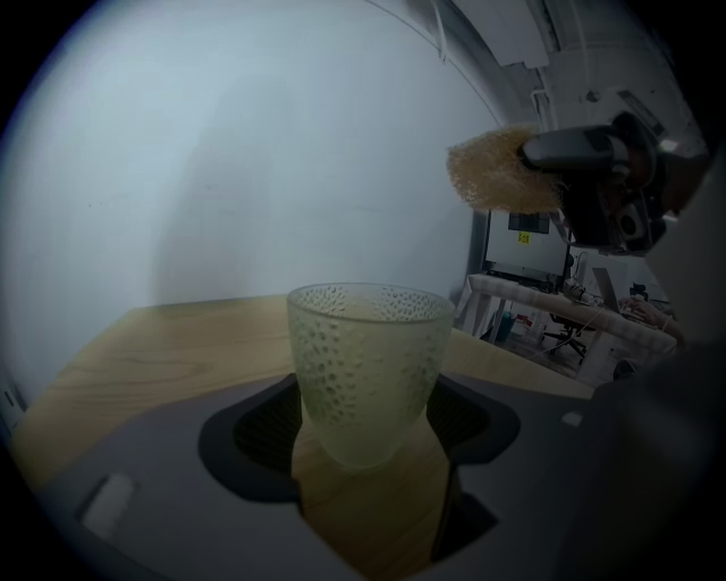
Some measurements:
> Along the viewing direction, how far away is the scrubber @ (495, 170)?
4 inches
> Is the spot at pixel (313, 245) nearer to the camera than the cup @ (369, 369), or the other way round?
the cup @ (369, 369)
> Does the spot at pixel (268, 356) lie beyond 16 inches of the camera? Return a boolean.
false
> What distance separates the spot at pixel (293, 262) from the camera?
16 inches
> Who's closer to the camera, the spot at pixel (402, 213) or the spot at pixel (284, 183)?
the spot at pixel (284, 183)
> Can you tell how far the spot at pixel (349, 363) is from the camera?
2 inches
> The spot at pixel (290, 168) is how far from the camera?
13 inches
